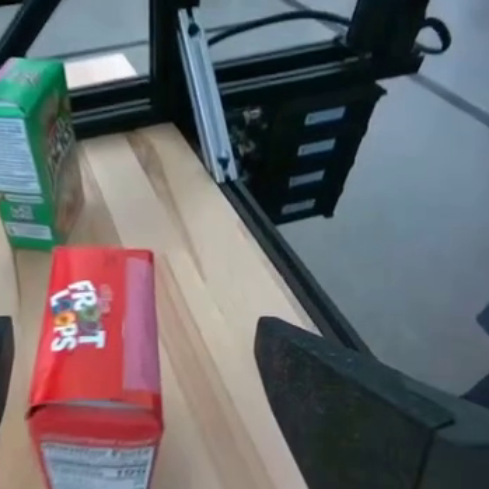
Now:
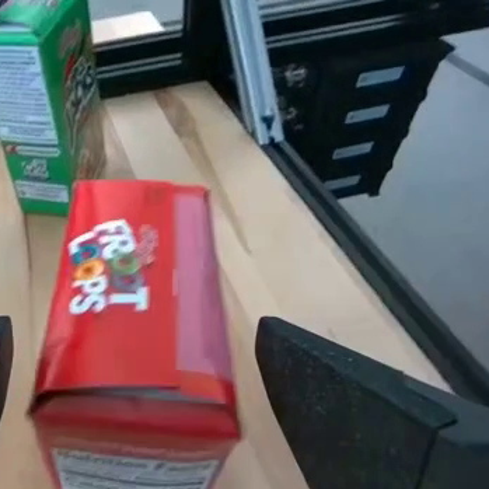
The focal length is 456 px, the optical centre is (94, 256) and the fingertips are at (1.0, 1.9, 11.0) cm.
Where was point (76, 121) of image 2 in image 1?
[56, 171]
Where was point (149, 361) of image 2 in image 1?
[104, 383]
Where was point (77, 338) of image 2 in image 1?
[57, 368]
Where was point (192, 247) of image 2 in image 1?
[138, 299]
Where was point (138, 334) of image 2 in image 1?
[97, 364]
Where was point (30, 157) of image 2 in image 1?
[17, 203]
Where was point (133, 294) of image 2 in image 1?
[95, 336]
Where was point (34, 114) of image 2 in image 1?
[20, 169]
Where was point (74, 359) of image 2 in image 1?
[55, 383]
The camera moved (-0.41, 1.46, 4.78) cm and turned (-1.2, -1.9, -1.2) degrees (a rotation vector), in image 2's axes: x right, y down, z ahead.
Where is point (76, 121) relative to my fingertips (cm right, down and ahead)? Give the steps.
Match in image 1: (56, 171)
Lens distortion: small
Corrected for the turn = (56, 171) rotated by (1.2, 1.9, 1.2) degrees = (73, 161)
Shift in y = 161 - 121 = 40 px
Pixels from centre = 161 - 256 = -95 px
Depth = (focal length * move down - pixels from centre * move ahead) / shift = (456 * 1.46 - (-95) * 4.78) / 40 = (665.76 - (-454.1)) / 40 = 1119.86 / 40 = 28.0 cm
Right of the camera = (x - centre x) * depth / focal length = (76 - 94) * 28.0 / 456 = -1.1 cm
Down from the camera = (y - centre y) * depth / focal length = (121 - 256) * 28.0 / 456 = -8.3 cm
From the fingertips = (right, down, depth) - fingertips = (-1.1, -8.3, 28.0) - (1.0, 1.9, 11.0) = (-2.1, -10.2, 17.0) cm
Is that point where the fingertips would close? no
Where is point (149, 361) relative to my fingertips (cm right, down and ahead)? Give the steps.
Match in image 1: (104, 383)
Lens distortion: small
Corrected for the turn = (104, 383) rotated by (1.2, 1.9, 1.2) degrees = (116, 373)
Shift in x = 116 - 149 = -33 px
Pixels from centre = 116 - 94 = 22 px
Depth = (focal length * move right - pixels from centre * move ahead) / shift = (456 * (-0.41) - 22 * 4.78) / (-33) = (-186.96 - 105.16) / (-33) = -292.12 / (-33) = 8.9 cm
Right of the camera = (x - centre x) * depth / focal length = (149 - 94) * 8.9 / 456 = 1.1 cm
Down from the camera = (y - centre y) * depth / focal length = (361 - 256) * 8.9 / 456 = 2.0 cm
From the fingertips = (right, down, depth) - fingertips = (1.1, 2.0, 8.9) - (1.0, 1.9, 11.0) = (0.1, 0.1, -2.1) cm
Is that point where the fingertips would close? yes
